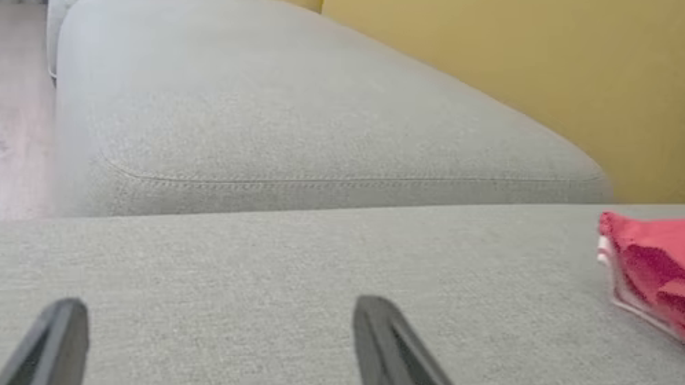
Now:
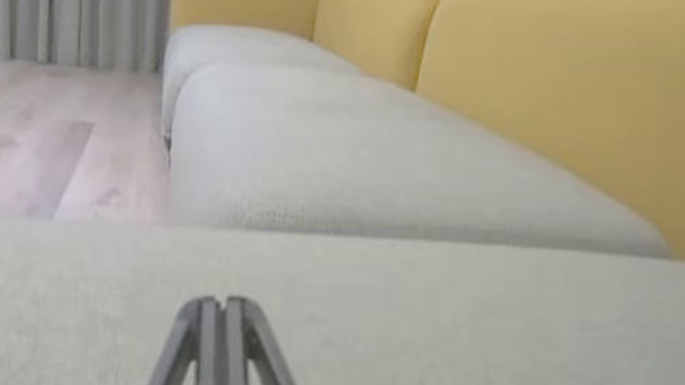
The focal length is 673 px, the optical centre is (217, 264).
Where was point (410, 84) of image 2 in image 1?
[315, 5]
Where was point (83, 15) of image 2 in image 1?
out of view
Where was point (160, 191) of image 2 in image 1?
[52, 140]
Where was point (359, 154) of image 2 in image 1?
[262, 96]
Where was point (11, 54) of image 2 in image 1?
out of view
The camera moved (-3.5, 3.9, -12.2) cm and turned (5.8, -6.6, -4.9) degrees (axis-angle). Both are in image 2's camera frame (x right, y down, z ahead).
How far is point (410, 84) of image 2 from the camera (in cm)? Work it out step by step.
Same point in image 1: (315, 5)
Lens distortion: small
With the camera's turn undone = (315, 5) rotated by (-5.8, 6.6, 4.9) degrees = (410, 88)
Shift in y = 88 - 84 = 4 px, too small to triangulate
Estimated depth: about 174.7 cm
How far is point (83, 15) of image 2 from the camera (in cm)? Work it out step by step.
Same point in image 1: out of view, so can't triangulate
Estimated depth: about 355.1 cm
